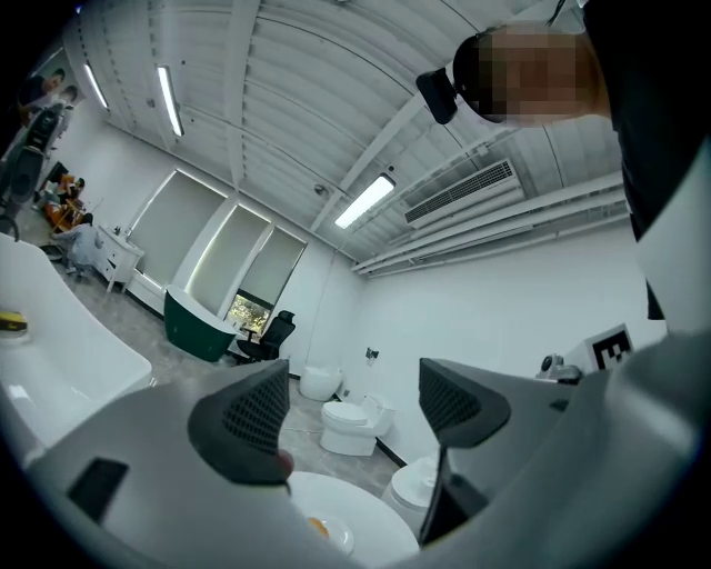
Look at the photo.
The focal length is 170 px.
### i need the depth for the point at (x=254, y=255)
From where the picture was taken, the point at (x=254, y=255) is about 2.743m away.

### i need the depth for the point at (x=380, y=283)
From where the picture was taken, the point at (x=380, y=283) is about 3.223m away.

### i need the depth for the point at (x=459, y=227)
From where the picture was taken, the point at (x=459, y=227) is about 1.530m away.

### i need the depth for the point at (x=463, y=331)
From where the picture was taken, the point at (x=463, y=331) is about 1.481m away.

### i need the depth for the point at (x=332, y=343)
From where the picture was taken, the point at (x=332, y=343) is about 3.118m away.

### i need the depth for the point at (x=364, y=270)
From where the picture was taken, the point at (x=364, y=270) is about 3.380m away.

